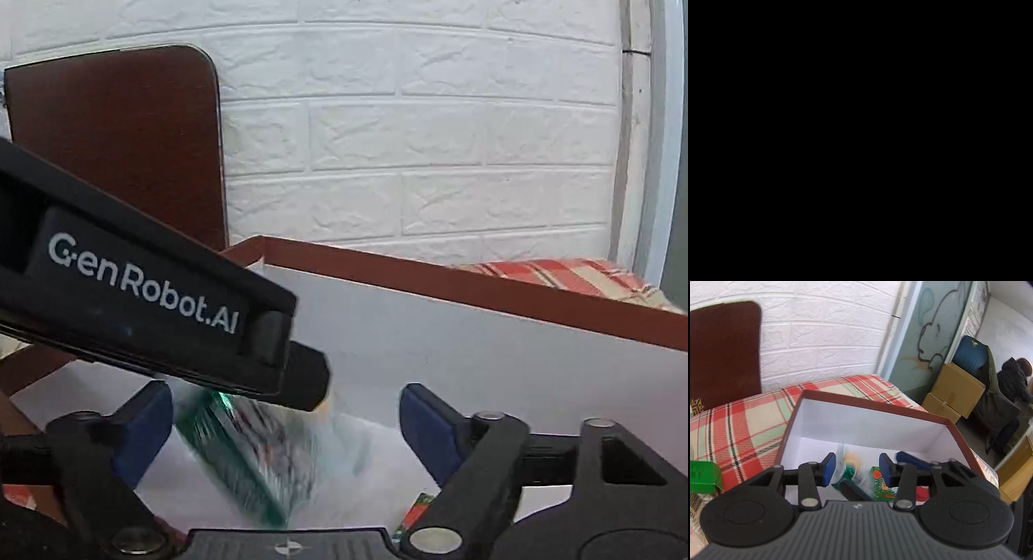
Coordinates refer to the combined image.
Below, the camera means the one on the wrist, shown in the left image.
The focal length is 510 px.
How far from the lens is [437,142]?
515 millimetres

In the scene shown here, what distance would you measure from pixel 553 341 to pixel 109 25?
0.46 m

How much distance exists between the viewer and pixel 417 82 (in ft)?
1.60

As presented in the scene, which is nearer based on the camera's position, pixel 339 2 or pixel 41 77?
pixel 41 77

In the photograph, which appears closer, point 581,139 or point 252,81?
point 252,81

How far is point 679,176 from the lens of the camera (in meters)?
0.57

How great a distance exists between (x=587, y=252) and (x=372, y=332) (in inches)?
17.74

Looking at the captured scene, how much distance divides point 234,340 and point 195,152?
0.41m

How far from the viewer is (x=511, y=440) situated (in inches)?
3.49

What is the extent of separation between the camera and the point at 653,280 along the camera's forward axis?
0.60m

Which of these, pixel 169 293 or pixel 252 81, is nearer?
pixel 169 293

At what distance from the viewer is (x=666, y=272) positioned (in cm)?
62.3

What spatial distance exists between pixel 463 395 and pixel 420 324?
44 mm

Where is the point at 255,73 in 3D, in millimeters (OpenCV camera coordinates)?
(-83, -199, 454)

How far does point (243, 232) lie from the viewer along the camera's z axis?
0.51m

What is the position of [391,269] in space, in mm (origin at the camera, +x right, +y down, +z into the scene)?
(24, -5, 260)

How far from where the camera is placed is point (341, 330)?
0.933 feet
